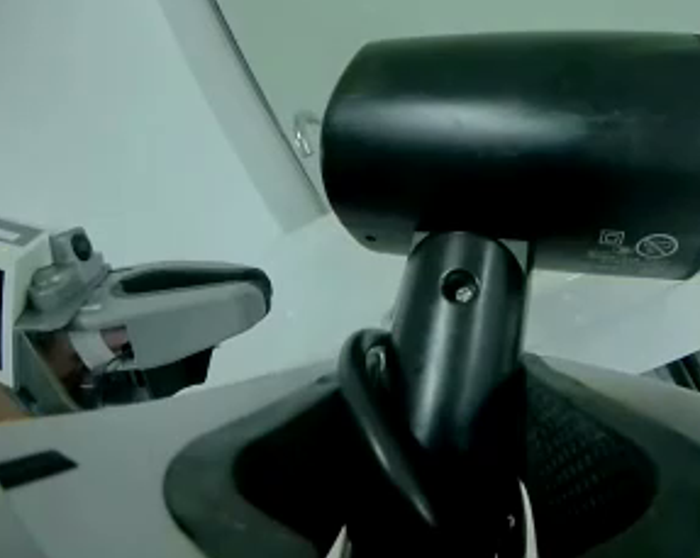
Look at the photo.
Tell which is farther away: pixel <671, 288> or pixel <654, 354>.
Pixel <654, 354>.
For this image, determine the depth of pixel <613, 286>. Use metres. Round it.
0.25 metres.
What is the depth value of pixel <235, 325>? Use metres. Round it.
0.22 metres.
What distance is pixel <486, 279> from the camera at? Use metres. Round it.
0.09 metres.
